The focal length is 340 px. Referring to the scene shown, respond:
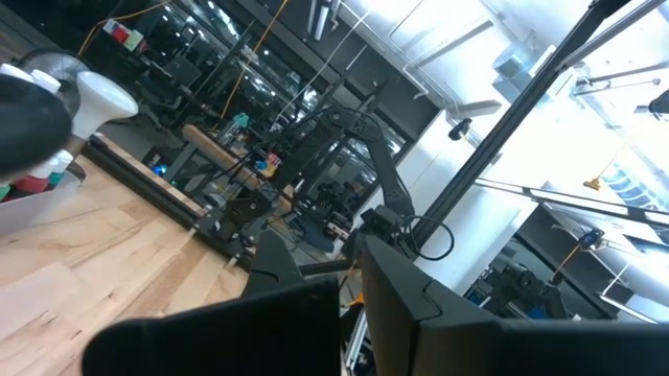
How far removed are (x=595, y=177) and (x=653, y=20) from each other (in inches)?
53.52

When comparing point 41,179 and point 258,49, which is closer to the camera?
point 41,179

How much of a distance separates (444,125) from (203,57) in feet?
9.83

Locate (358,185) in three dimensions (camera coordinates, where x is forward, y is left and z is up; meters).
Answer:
(3.928, -0.243, 0.071)

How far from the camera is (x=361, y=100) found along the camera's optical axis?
14.156 feet

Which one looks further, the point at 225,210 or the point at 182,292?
the point at 225,210

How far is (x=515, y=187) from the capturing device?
372.7 centimetres

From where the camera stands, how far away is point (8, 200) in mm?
363

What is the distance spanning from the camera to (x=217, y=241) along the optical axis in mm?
731

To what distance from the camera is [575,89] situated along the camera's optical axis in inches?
111.42

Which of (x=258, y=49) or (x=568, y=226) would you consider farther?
(x=568, y=226)

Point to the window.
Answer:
(628,188)

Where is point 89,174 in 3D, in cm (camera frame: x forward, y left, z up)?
(63.0, 46.5, 3.1)

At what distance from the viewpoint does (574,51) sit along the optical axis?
34.72 inches

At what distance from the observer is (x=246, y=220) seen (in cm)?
74.5

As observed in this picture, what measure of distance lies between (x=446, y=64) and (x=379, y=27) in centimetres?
91.8

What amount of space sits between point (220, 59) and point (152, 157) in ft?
6.20

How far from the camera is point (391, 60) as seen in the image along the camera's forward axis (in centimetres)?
428.3
